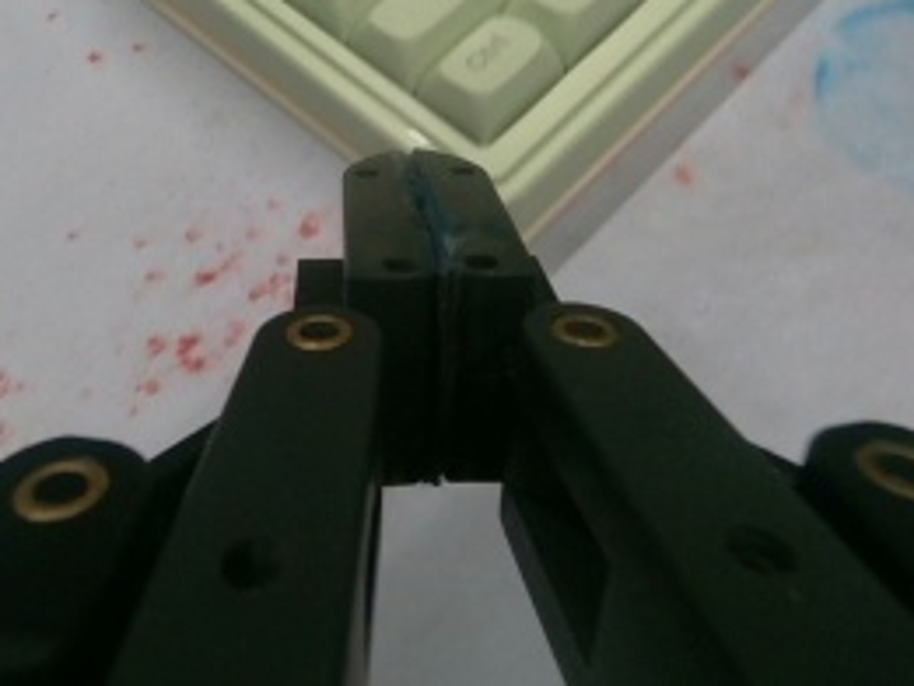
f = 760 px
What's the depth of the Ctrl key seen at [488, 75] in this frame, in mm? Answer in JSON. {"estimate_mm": 135}
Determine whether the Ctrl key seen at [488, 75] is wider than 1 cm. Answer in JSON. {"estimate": true}
